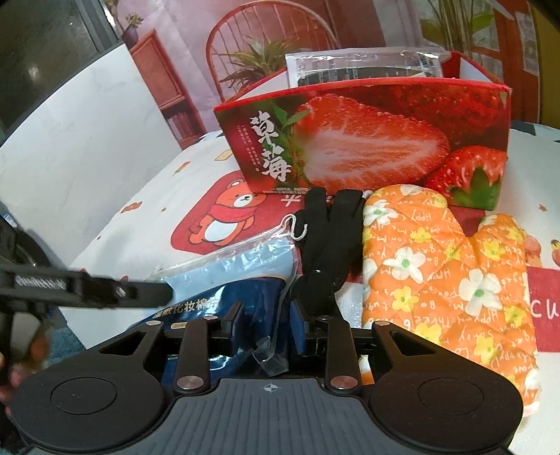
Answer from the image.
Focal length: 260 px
(1) Give the depth of the strawberry box @ (368,140) relative to the camera. Answer in a sentence.
Solution: The distance between the lens and the strawberry box @ (368,140) is 0.216 m.
(2) In the actual world, the point at (457,277) is how far from the strawberry box @ (368,140)? Answer in a sentence.
Solution: Going straight from the point at (457,277) to the strawberry box @ (368,140) covers 0.143 m.
(3) Need depth of the point at (304,227) from the camera. Answer in a sentence.
Solution: By my estimate, the point at (304,227) is 0.244 m from the camera.
(4) Tell me how far into the scene the point at (457,277) sits, measured from the camera. Answer in a sentence.
Solution: The camera depth at the point at (457,277) is 0.148 m.
(5) Say the depth of the point at (64,141). Answer in a sentence.
Solution: The point at (64,141) sits 0.840 m from the camera.
(6) Say which is nearer to the lens: the point at (430,137) or the point at (100,320). Answer in a sentence.
Solution: Comparing how far the point at (430,137) and the point at (100,320) are from the camera, the nearer is the point at (430,137).
(7) What is the distance between the camera and the point at (247,25)? Answer in a sentence.
Solution: The point at (247,25) sits 0.510 m from the camera.
